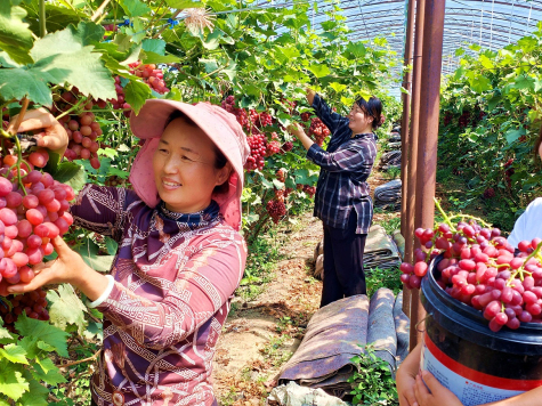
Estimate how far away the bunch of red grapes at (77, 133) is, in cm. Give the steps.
Endpoints: (77, 88), (92, 167)
Real span ≈ 18.7 cm
Span in the image = √((92 - 77)² + (167 - 88)²) = 80 px
Focal length ≈ 560 px
Depth = focal length × real span / span in the image = 560 × 18.7 / 80 = 130.9 cm
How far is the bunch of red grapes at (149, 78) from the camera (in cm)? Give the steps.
Endpoints: (132, 63), (167, 92)
Real span ≈ 12.4 cm
Span in the image = √((167 - 132)² + (92 - 63)²) = 45 px
Depth = focal length × real span / span in the image = 560 × 12.4 / 45 = 154.3 cm
